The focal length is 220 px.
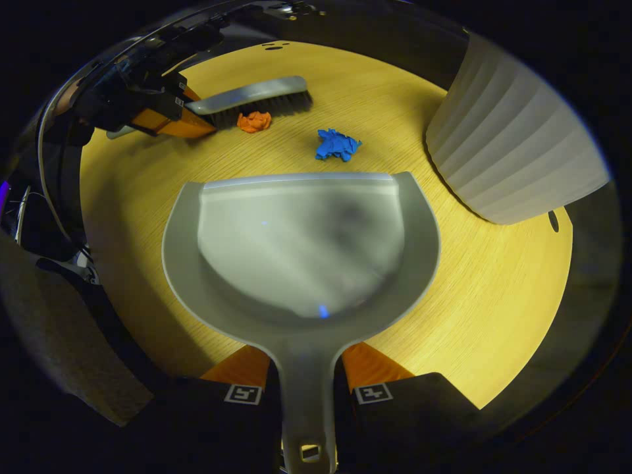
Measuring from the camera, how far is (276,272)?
0.163m

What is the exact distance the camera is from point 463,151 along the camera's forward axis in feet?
0.490

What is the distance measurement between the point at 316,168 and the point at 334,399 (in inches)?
8.64

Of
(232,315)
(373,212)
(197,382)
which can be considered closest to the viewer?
(197,382)

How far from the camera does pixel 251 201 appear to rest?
0.178 metres

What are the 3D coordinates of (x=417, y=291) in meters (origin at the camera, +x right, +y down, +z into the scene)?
(0.066, 0.039, 0.121)

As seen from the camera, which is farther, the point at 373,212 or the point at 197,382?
the point at 373,212

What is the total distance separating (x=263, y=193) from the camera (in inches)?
7.01

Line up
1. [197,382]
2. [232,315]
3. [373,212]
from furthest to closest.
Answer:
[373,212], [232,315], [197,382]

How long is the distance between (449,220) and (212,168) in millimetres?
274

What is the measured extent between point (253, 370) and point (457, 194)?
0.260m

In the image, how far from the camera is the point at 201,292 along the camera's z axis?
5.28 inches

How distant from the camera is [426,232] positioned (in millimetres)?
144

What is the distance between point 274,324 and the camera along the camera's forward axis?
14.0cm

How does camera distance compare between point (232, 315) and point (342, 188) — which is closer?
point (232, 315)

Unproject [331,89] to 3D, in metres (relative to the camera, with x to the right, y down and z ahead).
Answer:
(0.029, -0.267, 0.256)

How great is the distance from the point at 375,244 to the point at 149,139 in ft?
1.221

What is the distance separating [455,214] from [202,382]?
269 millimetres

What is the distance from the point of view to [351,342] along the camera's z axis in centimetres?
10.5

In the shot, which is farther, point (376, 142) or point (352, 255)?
point (376, 142)

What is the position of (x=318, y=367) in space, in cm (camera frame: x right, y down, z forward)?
(0.3, 7.8, 9.2)

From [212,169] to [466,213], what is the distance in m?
0.301

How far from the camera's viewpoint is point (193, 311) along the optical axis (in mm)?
106
